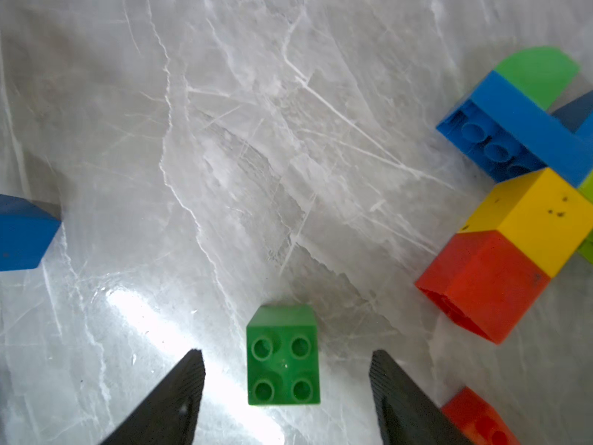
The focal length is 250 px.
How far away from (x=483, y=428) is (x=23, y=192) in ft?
0.957

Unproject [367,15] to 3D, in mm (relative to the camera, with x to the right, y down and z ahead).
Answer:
(47, -127, 166)

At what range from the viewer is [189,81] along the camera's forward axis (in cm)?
16.2

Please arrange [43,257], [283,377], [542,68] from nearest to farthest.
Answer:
[283,377], [542,68], [43,257]

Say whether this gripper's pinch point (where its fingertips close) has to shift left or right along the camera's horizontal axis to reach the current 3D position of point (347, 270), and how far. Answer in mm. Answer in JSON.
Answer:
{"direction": "right", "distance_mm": 34}

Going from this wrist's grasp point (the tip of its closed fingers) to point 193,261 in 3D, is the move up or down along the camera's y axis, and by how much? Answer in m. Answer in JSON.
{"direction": "up", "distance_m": 0.028}

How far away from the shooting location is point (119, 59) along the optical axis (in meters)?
0.163

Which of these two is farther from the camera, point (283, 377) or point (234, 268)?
point (234, 268)

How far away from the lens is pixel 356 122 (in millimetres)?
159

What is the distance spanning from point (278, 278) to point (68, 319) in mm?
132

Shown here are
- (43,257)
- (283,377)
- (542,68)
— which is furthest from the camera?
(43,257)

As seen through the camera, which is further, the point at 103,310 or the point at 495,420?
the point at 103,310

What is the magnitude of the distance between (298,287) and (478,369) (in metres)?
0.110

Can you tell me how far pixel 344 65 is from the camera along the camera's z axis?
0.163 meters

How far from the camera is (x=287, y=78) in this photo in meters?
0.162

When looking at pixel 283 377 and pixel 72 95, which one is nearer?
pixel 283 377

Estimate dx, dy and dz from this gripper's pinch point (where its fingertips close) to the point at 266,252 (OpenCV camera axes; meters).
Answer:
(-0.015, -0.033, 0.056)

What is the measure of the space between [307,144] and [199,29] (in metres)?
0.104

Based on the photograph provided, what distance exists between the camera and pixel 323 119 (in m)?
0.160

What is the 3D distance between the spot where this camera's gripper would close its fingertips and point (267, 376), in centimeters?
1.7

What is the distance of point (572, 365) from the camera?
0.481 feet

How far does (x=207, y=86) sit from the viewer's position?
0.530ft

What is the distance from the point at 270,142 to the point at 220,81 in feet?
0.169

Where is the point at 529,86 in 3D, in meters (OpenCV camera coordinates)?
(0.115, -0.063, 0.129)

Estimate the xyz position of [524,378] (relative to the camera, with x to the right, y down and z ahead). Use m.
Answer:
(0.127, 0.082, 0.146)

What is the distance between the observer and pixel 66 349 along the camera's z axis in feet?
0.479

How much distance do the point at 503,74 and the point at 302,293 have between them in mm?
149
